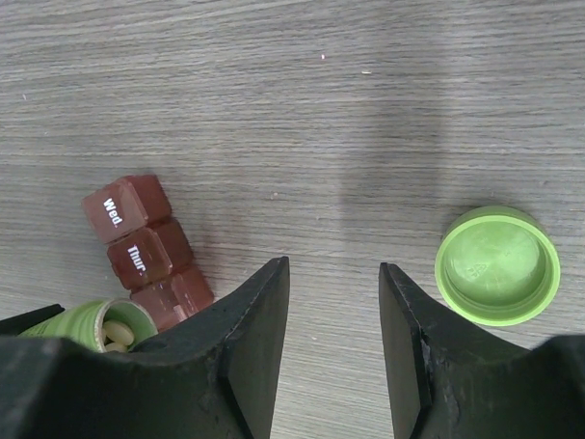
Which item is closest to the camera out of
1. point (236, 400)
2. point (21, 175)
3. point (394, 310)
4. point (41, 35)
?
point (236, 400)

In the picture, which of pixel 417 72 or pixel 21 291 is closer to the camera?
pixel 417 72

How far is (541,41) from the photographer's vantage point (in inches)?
5.93

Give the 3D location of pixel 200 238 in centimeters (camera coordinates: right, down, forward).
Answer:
(-5.1, 1.1, 24.4)

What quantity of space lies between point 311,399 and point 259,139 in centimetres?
15.0

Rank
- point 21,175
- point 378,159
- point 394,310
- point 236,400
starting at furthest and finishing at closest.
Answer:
1. point 21,175
2. point 378,159
3. point 394,310
4. point 236,400

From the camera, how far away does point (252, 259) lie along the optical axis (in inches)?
9.18

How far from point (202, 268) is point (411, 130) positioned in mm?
142

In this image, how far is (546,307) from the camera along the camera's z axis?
17.3 cm

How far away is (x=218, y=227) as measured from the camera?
0.237 meters

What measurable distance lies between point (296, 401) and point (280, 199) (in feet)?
0.401

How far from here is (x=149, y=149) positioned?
9.57 inches

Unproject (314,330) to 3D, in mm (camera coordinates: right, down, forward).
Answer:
(13, 61, 228)

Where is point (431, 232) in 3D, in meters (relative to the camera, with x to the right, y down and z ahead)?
(0.064, 0.006, 0.187)

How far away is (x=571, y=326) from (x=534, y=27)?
0.417 feet

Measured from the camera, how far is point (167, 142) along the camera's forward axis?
237mm

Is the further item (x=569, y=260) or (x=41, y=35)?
(x=41, y=35)

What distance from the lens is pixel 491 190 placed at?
171 mm

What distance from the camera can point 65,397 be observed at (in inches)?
1.44

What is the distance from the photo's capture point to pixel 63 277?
0.994 feet

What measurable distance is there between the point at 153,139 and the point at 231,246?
7.3 cm

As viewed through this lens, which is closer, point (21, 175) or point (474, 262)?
point (474, 262)

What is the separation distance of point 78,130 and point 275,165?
13.0 centimetres
